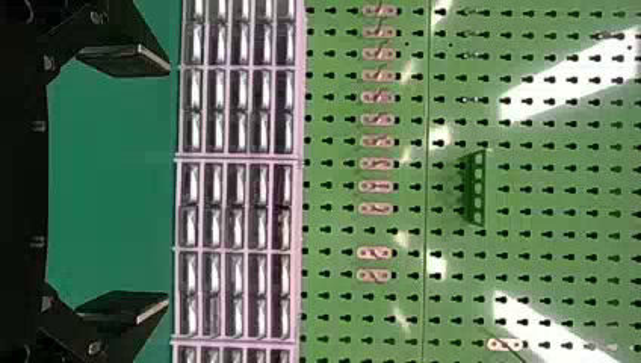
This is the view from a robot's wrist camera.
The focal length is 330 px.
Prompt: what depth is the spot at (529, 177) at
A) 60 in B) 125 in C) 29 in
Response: C

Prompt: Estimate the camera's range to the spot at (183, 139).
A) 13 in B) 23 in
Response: B

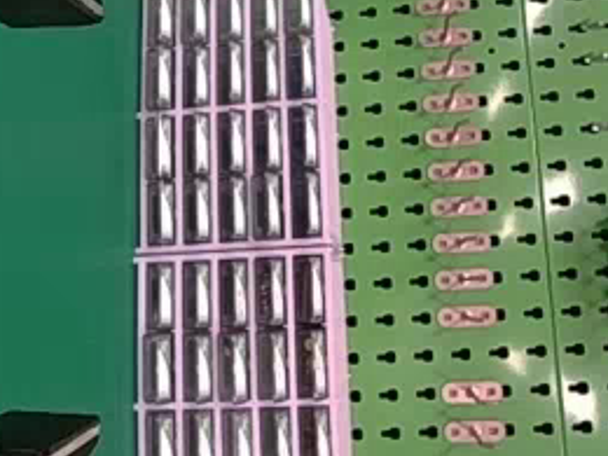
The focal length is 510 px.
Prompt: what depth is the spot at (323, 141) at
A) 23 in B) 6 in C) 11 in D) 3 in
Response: A

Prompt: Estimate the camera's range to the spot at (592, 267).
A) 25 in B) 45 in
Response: A

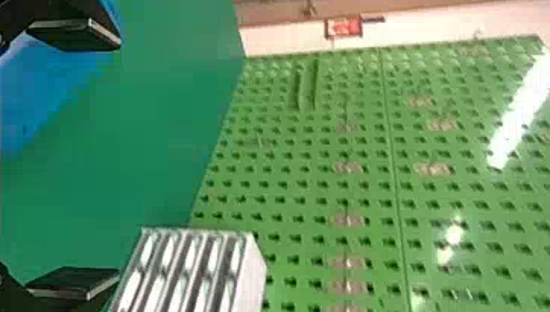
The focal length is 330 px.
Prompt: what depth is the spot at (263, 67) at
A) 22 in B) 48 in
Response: B

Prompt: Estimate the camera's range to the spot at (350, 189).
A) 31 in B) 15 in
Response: A

